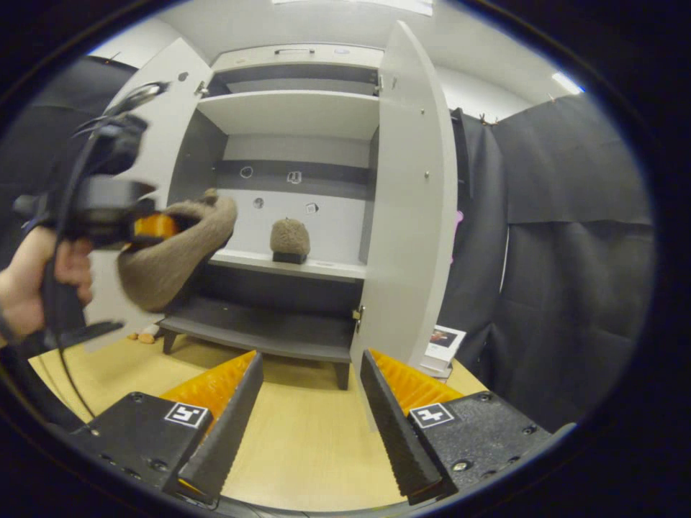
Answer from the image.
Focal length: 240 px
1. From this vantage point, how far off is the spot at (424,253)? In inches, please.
8.5 in.
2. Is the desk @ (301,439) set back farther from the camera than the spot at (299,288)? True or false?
False.
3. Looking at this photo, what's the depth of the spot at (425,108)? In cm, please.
19.8 cm.
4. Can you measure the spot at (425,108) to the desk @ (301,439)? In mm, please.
582 mm.
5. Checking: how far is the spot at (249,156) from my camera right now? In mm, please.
656 mm.
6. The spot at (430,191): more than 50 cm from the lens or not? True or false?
False.
